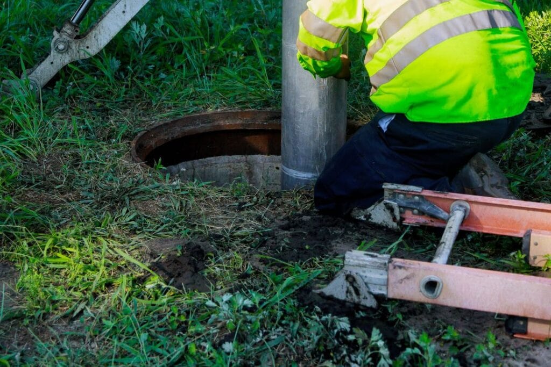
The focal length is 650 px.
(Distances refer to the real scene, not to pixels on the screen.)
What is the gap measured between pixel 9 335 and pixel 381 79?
5.66 feet

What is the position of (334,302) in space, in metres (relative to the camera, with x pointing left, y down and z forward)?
(-0.21, 0.43, 2.32)

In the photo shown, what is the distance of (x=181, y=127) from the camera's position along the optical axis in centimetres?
403

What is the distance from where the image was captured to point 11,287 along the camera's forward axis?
252 centimetres

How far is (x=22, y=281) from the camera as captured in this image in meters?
2.51

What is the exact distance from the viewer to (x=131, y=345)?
7.23 ft

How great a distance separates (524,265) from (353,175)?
2.78 feet

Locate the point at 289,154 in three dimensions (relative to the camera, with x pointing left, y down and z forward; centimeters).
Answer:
(-7, -15, 342)

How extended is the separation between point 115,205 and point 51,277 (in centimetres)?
62

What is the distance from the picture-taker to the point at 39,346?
2.22 m

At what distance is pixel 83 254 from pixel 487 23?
1.88 meters

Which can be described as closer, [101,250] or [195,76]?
[101,250]

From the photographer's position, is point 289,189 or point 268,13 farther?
point 268,13

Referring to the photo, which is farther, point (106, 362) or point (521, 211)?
point (521, 211)

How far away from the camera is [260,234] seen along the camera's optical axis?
2924 millimetres

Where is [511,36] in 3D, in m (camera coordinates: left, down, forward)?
(-0.96, -0.60, 2.66)

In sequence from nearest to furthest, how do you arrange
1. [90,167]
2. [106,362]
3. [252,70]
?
[106,362], [90,167], [252,70]

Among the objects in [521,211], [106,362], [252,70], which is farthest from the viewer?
[252,70]

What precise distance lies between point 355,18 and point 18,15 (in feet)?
9.46

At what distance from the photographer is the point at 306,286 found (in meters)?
2.47

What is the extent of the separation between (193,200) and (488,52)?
4.92ft

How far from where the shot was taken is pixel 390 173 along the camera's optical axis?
291 centimetres

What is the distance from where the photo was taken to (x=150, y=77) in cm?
437
